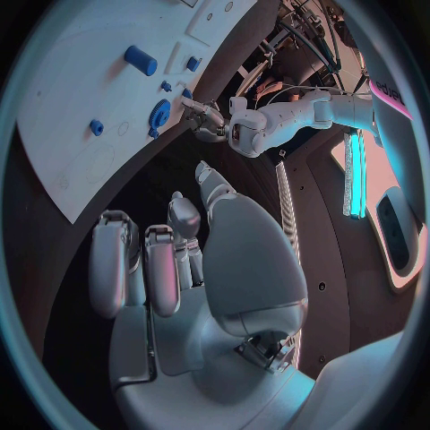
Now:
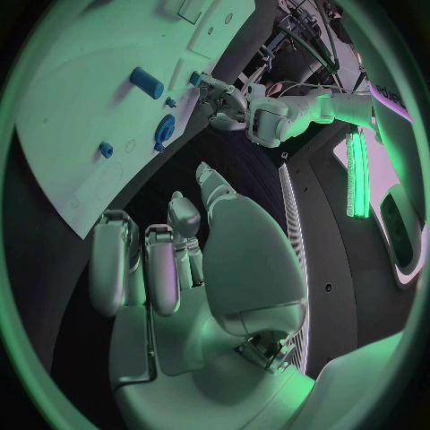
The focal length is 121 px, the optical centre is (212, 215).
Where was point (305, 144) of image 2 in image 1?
[302, 144]
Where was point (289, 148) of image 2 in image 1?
[286, 147]
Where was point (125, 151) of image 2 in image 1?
[118, 133]
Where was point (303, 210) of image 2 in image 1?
[298, 209]
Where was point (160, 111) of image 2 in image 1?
[155, 95]
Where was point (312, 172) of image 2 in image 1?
[309, 171]
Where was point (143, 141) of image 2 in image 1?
[137, 124]
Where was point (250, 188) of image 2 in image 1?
[246, 184]
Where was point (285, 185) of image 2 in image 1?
[281, 183]
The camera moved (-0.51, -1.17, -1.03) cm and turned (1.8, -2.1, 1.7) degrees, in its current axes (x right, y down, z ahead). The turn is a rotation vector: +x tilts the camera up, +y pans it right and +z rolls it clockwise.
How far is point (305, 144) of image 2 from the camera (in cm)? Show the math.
In image 1: (302, 144)
Lens distortion: too large to triangulate
Depth by eye ~ 224.4 cm
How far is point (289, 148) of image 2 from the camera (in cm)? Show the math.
In image 1: (286, 147)
Lens distortion: too large to triangulate
Depth by eye ~ 244.0 cm
